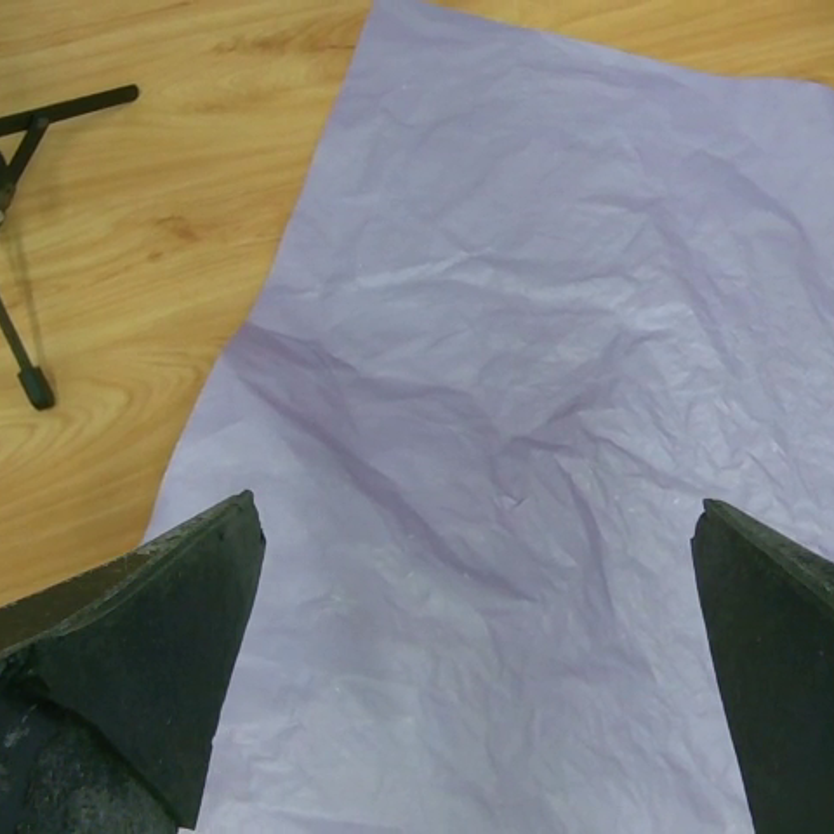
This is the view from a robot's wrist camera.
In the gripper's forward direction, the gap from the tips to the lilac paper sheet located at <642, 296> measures 9.3 in.
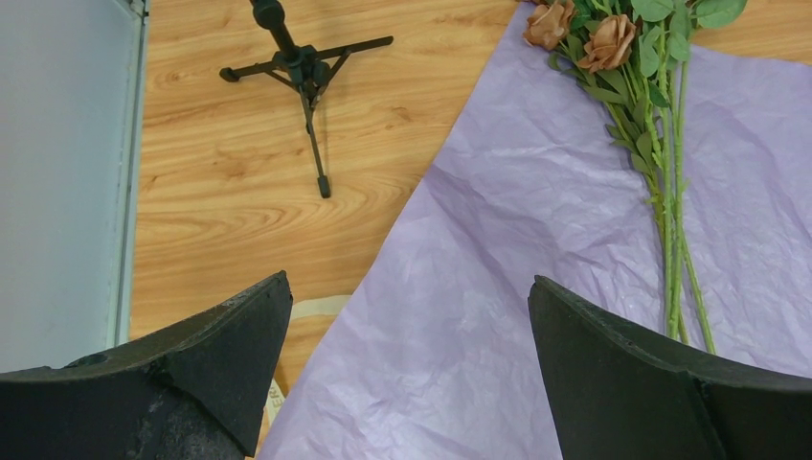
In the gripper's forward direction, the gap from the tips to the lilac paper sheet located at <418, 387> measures 0.9 in.
